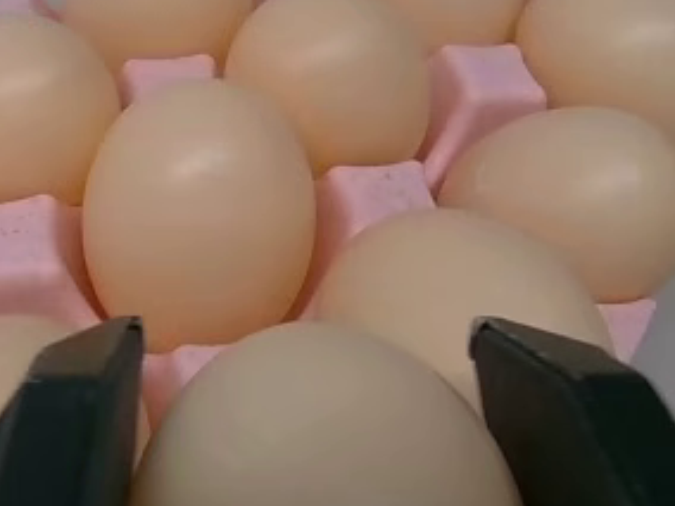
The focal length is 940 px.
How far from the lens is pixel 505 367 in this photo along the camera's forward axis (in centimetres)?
9.5

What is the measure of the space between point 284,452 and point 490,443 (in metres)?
0.021

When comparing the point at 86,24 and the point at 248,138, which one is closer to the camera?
the point at 248,138

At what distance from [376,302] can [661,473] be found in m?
0.060

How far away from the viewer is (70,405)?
73mm

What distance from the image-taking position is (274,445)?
3.14 inches

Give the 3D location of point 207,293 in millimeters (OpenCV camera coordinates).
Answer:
(-19, 6, 139)

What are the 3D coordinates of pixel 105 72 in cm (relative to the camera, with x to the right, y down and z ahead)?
(-4.0, -3.1, 15.9)

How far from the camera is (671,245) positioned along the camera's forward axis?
0.531 ft

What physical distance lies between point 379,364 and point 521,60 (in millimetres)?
119

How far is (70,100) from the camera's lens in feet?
0.492

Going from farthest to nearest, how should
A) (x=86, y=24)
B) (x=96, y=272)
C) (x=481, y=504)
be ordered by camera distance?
(x=86, y=24) > (x=96, y=272) > (x=481, y=504)

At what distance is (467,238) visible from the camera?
13.4 centimetres

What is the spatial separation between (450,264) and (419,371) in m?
0.040

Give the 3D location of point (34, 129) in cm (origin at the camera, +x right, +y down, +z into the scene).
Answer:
(-4.9, -2.0, 14.7)

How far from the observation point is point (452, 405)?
3.50 inches

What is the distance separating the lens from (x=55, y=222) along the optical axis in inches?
5.70

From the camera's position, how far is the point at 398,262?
0.431 ft

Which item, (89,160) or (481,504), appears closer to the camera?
(481,504)

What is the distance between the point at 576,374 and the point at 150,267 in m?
0.073

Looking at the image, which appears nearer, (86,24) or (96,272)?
(96,272)

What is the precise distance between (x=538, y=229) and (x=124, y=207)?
0.067 meters

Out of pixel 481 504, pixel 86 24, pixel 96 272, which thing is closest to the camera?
pixel 481 504
